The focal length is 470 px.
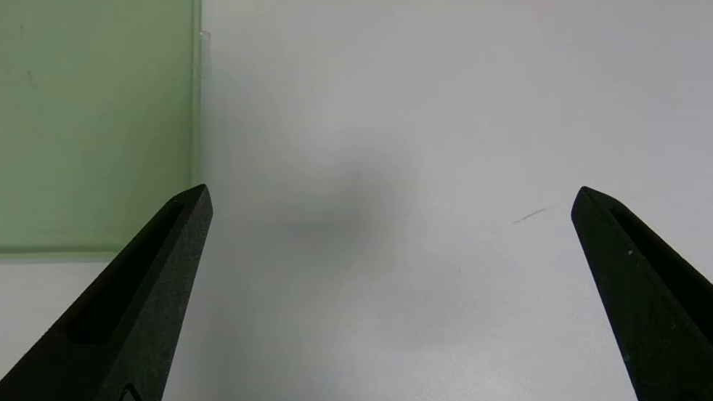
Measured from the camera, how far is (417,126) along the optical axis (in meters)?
0.291

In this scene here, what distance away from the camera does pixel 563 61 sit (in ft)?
0.982

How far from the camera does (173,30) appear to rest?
11.69 inches

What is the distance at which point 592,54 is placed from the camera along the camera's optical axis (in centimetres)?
30.0

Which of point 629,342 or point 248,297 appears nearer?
point 629,342

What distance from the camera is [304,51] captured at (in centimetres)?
29.8

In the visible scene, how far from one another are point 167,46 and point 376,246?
180 millimetres

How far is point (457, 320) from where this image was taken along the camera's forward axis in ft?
0.896

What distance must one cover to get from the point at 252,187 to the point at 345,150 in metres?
0.061

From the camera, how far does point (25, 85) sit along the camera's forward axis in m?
0.290

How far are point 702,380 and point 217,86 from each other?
11.02 inches

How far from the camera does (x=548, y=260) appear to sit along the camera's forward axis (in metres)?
0.279

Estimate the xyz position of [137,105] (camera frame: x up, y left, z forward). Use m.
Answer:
(0.058, 0.134, 0.289)

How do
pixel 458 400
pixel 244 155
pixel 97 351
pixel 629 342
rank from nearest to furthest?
pixel 97 351 → pixel 629 342 → pixel 458 400 → pixel 244 155

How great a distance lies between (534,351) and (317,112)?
191 mm

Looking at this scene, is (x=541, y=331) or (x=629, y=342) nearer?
(x=629, y=342)

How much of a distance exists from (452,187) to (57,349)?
24.2 cm

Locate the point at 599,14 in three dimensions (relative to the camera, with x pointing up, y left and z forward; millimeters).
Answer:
(118, -154, 305)

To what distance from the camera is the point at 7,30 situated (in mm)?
295

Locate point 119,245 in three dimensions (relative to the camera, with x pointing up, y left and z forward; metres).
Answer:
(-0.027, 0.141, 0.276)

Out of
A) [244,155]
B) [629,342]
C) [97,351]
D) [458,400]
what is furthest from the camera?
[244,155]

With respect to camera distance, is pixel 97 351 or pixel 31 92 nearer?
pixel 97 351

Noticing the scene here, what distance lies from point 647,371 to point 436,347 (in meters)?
0.193
